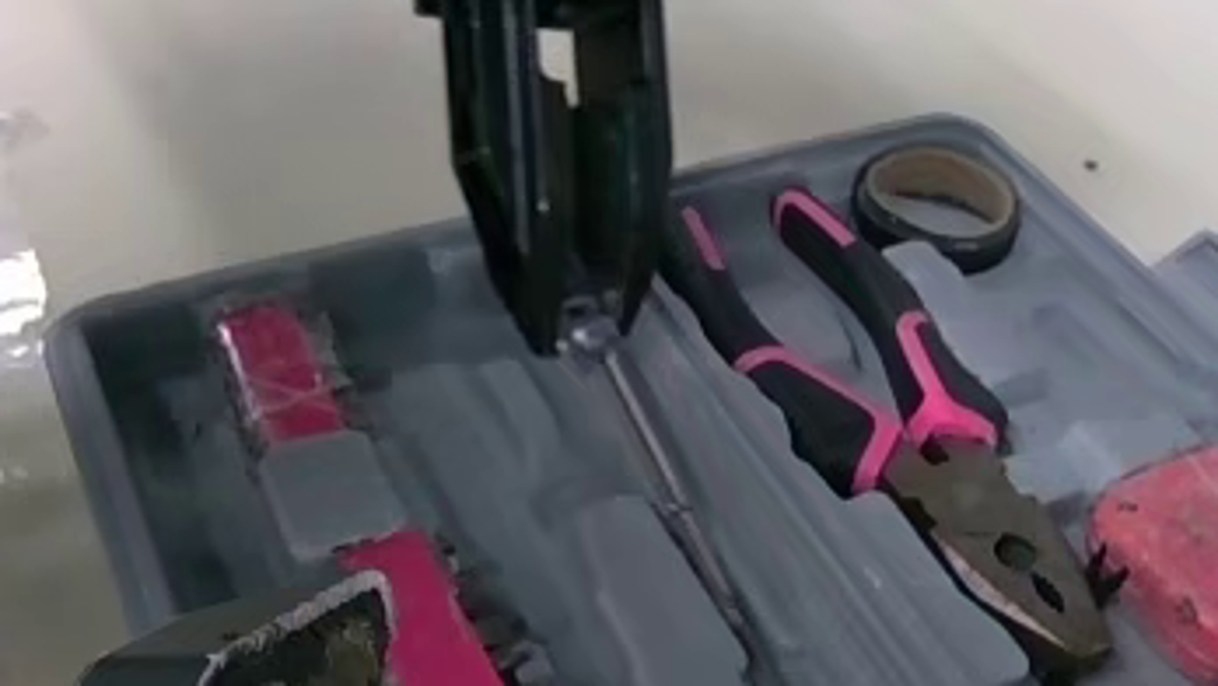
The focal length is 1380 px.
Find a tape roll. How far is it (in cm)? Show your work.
Location: (904, 180)
Edge pixels: (860, 180), (1021, 227)
Apparent size = sqrt((1021 - 860)**2 + (227 - 180)**2) = 168 px
True size ~ 4.2 cm
Depth = focal length * true size / apparent size = 1380 * 4.2 / 168 = 34.5 cm
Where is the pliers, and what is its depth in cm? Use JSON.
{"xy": [932, 453], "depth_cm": 29.5}
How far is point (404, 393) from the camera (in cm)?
30.4
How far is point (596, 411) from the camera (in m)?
0.30
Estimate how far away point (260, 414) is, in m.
0.28
